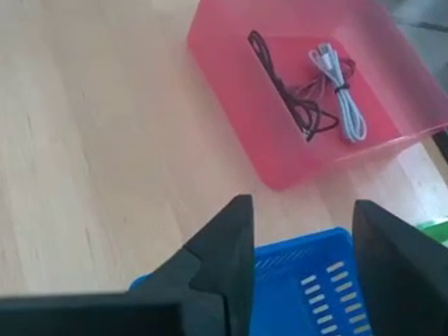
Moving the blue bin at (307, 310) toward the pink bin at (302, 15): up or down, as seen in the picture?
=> Up
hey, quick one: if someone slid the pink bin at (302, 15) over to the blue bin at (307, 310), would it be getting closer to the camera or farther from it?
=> Closer
